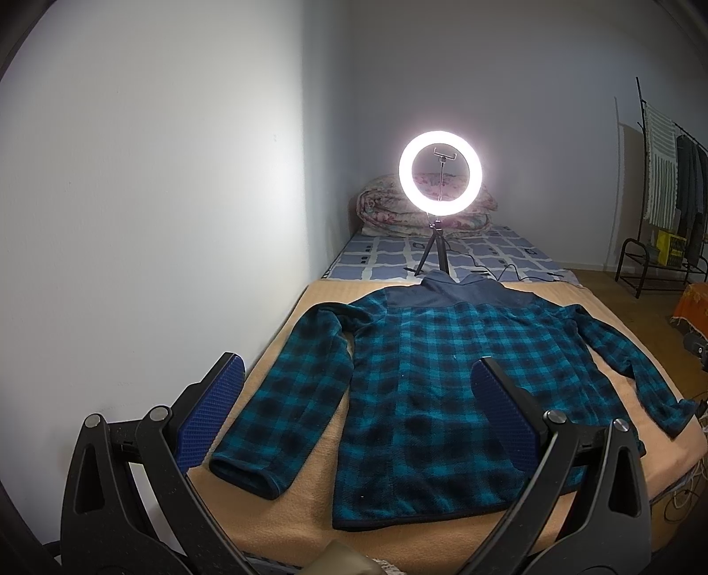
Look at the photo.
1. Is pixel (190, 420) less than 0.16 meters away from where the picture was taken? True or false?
True.
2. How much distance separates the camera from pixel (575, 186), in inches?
Around 53.1 inches.
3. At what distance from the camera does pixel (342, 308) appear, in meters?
Around 0.608 meters.
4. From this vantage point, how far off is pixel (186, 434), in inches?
Around 2.4 inches.
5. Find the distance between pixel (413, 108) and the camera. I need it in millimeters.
Around 1312 millimeters.
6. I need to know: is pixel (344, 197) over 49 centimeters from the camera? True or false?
True.
